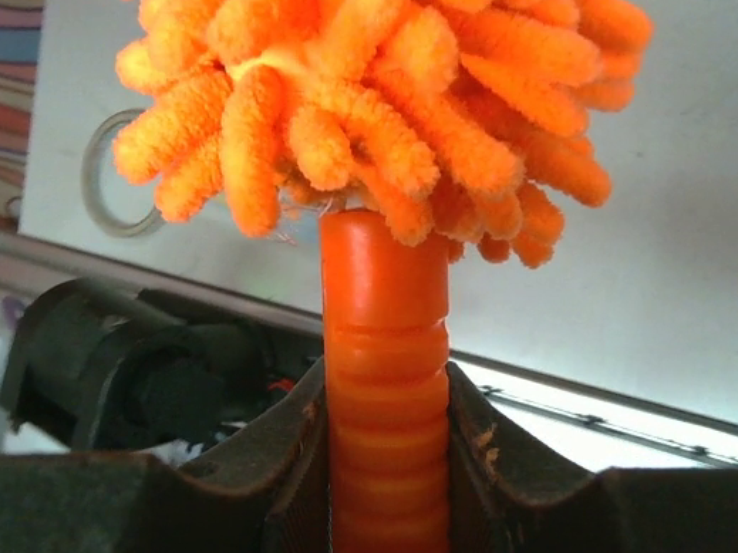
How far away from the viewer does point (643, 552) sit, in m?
0.032
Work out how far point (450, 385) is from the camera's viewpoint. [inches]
4.6
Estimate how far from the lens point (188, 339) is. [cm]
28.2
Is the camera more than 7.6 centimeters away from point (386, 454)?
yes
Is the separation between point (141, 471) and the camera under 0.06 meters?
yes
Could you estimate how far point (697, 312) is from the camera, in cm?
27.3
